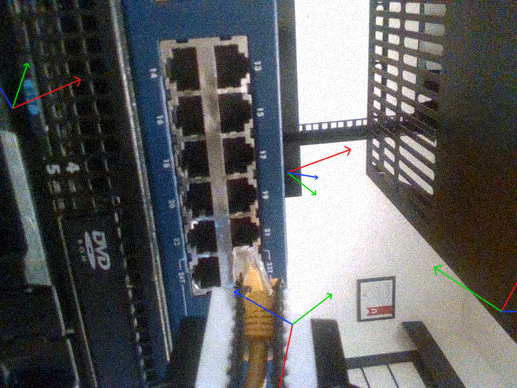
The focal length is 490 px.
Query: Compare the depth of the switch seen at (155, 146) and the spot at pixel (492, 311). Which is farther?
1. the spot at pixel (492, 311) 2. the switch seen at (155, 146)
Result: 1
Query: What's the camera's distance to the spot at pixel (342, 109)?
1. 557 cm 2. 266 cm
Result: 2
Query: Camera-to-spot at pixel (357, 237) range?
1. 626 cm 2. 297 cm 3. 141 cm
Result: 2
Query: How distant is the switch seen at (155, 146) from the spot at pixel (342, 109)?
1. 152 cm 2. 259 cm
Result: 2
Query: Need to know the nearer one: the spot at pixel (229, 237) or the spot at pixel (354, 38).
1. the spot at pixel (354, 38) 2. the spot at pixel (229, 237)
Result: 2
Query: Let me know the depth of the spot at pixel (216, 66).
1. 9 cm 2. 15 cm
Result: 2
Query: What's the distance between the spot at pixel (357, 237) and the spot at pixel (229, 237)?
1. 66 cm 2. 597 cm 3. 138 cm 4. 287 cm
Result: 4
